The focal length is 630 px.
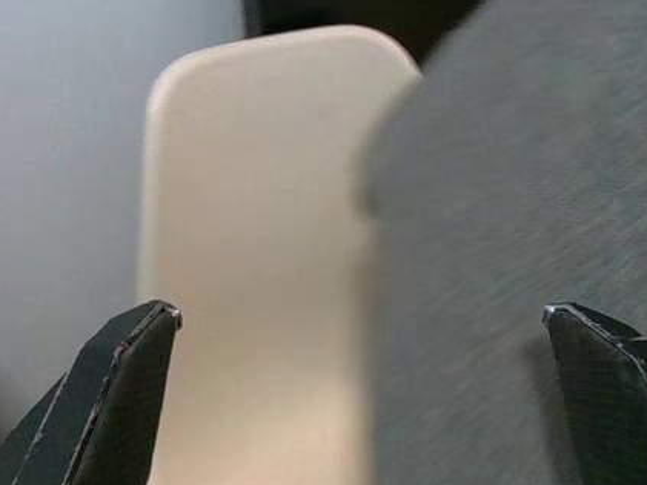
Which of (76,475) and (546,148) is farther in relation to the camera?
(546,148)

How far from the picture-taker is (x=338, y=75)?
47.7cm

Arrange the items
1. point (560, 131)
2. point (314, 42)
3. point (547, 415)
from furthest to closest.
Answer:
1. point (314, 42)
2. point (560, 131)
3. point (547, 415)

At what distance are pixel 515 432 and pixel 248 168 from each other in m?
0.372

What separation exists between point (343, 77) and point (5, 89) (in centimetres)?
28.1

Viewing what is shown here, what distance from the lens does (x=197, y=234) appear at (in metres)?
0.463

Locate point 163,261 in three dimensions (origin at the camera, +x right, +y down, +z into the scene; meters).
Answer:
(-0.116, 0.014, 0.456)

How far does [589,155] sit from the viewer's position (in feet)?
0.453

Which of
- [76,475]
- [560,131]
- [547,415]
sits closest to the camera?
[76,475]

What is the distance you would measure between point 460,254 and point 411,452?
51 millimetres

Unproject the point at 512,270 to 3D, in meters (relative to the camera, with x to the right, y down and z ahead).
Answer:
(0.042, 0.006, 0.140)

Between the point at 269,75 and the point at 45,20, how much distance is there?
0.636 feet

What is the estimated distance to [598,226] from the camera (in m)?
0.124

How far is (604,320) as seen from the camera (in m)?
0.098

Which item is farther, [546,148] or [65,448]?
[546,148]

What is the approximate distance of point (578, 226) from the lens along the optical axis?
12.7cm

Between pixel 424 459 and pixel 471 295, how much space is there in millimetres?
39

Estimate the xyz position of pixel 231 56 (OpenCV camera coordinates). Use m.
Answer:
(-0.067, -0.136, 0.457)

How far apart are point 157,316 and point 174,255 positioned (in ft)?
1.196

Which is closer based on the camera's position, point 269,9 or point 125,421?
point 125,421

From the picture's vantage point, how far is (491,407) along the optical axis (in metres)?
0.127

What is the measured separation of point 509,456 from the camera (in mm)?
118

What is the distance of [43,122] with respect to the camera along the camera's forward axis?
0.542m
